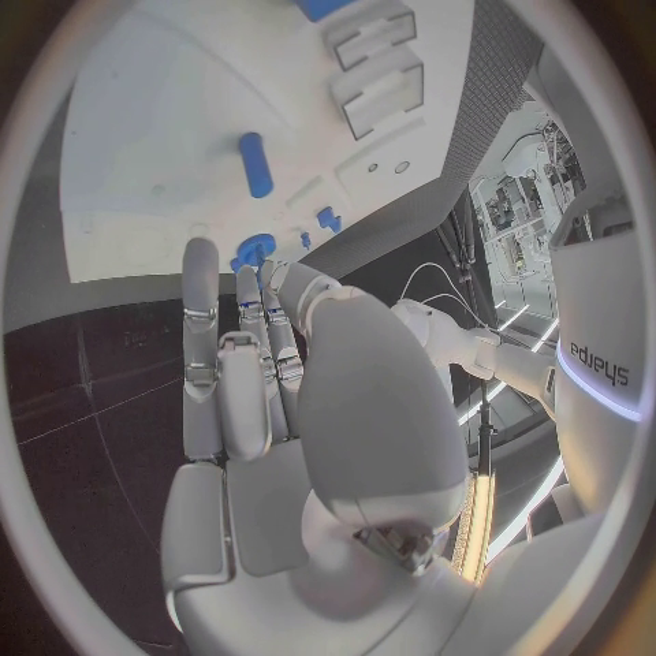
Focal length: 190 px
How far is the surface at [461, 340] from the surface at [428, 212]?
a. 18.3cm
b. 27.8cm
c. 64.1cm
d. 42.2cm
b
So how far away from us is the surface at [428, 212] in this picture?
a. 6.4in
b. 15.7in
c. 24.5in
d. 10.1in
b
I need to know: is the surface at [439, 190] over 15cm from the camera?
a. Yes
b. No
a
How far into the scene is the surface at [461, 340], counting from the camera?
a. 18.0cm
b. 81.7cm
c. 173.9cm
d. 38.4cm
d
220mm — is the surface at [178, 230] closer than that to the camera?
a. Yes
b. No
a
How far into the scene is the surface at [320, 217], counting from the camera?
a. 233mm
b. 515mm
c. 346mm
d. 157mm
a
